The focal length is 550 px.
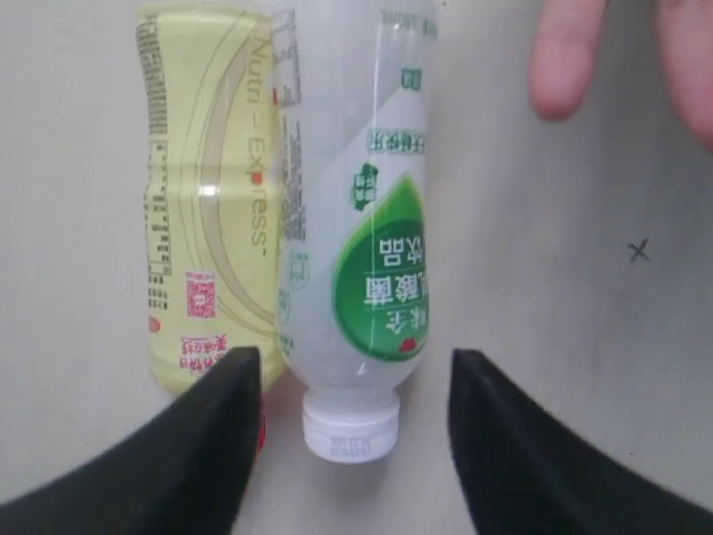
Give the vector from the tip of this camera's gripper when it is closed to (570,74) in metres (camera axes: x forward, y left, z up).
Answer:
(0.028, -0.056, 0.077)

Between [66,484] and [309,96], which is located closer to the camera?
[66,484]

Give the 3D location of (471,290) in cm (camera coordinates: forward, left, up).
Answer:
(24.0, -5.1, -2.1)

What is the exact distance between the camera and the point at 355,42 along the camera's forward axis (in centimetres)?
18.4

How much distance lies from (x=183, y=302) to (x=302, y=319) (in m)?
0.06

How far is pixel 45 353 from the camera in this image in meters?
0.35

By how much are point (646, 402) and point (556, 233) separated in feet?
0.24

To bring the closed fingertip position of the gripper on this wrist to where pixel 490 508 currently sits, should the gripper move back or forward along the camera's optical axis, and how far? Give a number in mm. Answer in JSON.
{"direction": "back", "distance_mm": 27}

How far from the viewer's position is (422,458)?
0.26 metres

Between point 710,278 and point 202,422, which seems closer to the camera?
point 202,422

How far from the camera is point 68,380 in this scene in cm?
34.8

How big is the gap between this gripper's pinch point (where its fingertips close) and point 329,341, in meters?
0.08

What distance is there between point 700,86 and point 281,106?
0.13 metres

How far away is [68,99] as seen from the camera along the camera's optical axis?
0.32m

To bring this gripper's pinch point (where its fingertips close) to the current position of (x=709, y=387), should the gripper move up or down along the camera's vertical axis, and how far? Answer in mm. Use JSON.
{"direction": "down", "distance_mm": 22}

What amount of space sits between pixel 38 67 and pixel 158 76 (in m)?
0.16

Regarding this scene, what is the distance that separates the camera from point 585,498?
66mm

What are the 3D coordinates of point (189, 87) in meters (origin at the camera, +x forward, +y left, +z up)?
(0.216, 0.064, 0.061)

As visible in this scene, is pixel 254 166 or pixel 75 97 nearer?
pixel 254 166

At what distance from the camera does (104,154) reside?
1.032 feet

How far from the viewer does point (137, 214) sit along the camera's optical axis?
12.19 inches

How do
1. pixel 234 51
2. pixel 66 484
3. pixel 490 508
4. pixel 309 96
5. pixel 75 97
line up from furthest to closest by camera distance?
1. pixel 75 97
2. pixel 234 51
3. pixel 309 96
4. pixel 490 508
5. pixel 66 484

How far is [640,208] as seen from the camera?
21.1cm

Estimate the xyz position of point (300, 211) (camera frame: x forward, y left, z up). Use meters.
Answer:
(0.203, 0.020, 0.012)

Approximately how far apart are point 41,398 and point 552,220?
0.33 meters

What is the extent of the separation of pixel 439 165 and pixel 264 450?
0.18 metres

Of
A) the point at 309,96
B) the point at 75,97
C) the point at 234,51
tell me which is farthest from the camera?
the point at 75,97
